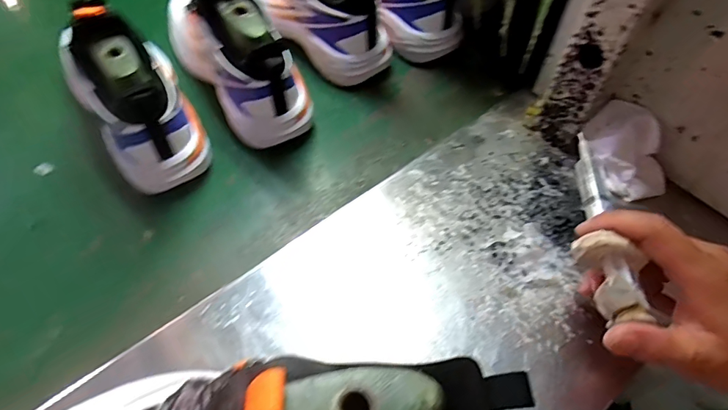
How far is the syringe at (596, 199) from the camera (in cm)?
30.1
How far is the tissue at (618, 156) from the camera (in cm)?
39.2
